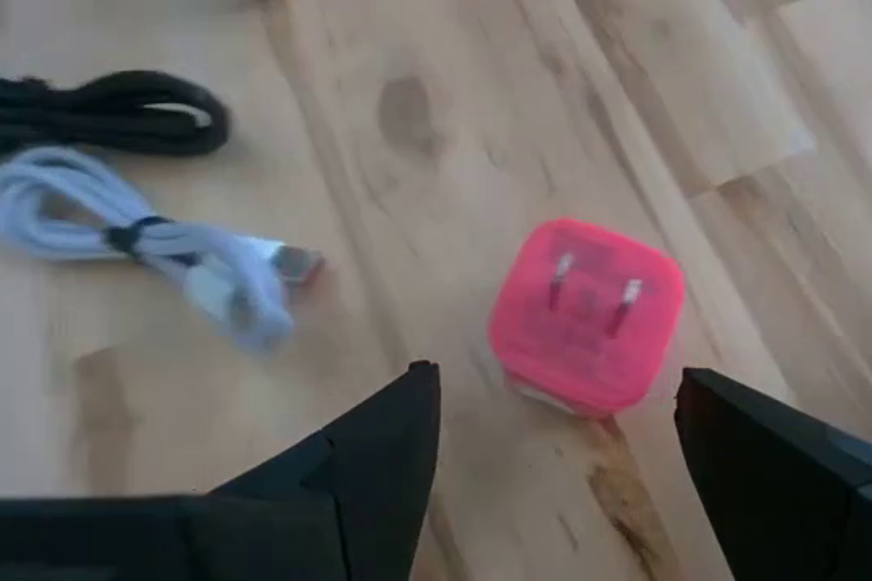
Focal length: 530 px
Robot: what's my move to the plug adapter near (586, 317) in my own frame, on all axes?
0.005 meters to the right / 0.010 meters up / 0.010 meters forward
